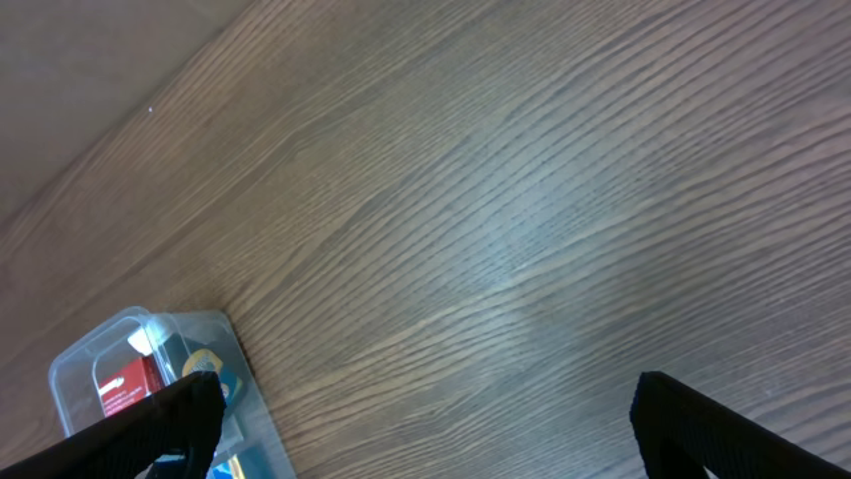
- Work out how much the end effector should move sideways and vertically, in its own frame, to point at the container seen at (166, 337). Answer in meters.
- The in-plane displacement from the gripper axis to the container seen at (166, 337) amounts to 0.225 m to the left and 0.164 m down.
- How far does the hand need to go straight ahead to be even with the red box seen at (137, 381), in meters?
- About 0.226 m.
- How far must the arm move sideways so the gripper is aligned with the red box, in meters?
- 0.260 m to the left to line up with the red box.
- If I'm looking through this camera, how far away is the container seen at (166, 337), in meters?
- The depth is 0.376 m.
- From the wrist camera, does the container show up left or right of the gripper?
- I'd say left.
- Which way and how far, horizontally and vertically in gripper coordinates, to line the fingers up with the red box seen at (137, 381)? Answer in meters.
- The in-plane displacement from the gripper axis to the red box seen at (137, 381) amounts to 0.260 m to the left and 0.209 m down.
